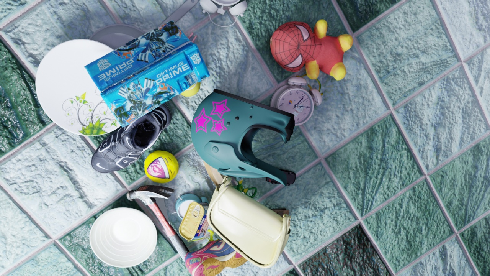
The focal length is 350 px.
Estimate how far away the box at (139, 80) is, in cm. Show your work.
Opposite edges: (102, 99), (196, 45)
True size: about 24.9 cm
Size in pixels = sqrt((196 - 102)^2 + (99 - 45)^2) = 108 px
Distance from the camera = focal length * true size / size in pixels = 350 * 24.9 / 108 = 80.7 cm
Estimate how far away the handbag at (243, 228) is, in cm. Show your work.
Opposite edges: (210, 201), (285, 246)
True size: about 22.5 cm
Size in pixels = sqrt((285 - 210)^2 + (246 - 201)^2) = 87 px
Distance from the camera = focal length * true size / size in pixels = 350 * 22.5 / 87 = 90.5 cm
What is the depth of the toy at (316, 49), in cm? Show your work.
Opposite edges: (269, 44), (352, 44)
True size: about 21.5 cm
Size in pixels = 352 - 269 = 83 px
Distance from the camera = focal length * true size / size in pixels = 350 * 21.5 / 83 = 90.7 cm
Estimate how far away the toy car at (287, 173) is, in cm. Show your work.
Opposite edges: (265, 177), (295, 180)
True size: about 8.5 cm
Size in pixels = sqrt((295 - 265)^2 + (180 - 177)^2) = 30 px
Distance from the camera = focal length * true size / size in pixels = 350 * 8.5 / 30 = 99.2 cm
